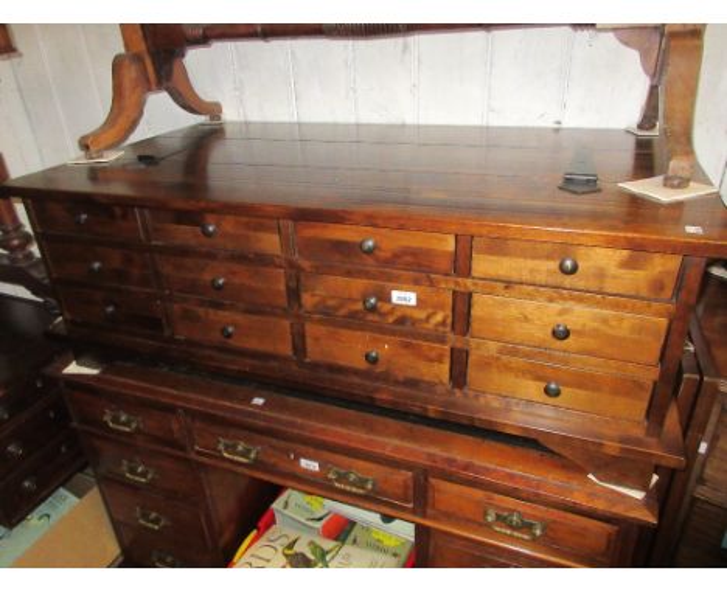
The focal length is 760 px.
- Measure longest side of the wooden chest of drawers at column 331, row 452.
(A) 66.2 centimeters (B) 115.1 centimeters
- (B) 115.1 centimeters
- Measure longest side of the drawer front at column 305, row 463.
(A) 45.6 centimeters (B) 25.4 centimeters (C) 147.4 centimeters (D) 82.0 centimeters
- (A) 45.6 centimeters
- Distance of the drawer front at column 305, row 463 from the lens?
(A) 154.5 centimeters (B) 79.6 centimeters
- (A) 154.5 centimeters
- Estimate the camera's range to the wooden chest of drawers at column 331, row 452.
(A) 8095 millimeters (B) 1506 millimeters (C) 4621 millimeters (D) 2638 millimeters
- (B) 1506 millimeters
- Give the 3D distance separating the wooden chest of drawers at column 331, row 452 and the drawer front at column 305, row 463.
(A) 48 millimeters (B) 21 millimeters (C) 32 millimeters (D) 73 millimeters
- (D) 73 millimeters
